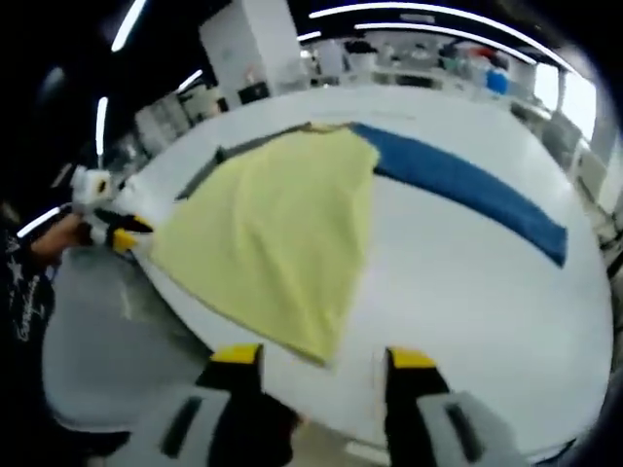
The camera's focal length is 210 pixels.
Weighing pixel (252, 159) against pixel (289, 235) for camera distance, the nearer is pixel (289, 235).
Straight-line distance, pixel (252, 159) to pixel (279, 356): 0.363 metres.
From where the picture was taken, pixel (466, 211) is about 0.185 metres away.
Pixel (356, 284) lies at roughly 0.166 metres from the camera.
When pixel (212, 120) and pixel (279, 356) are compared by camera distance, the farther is pixel (212, 120).
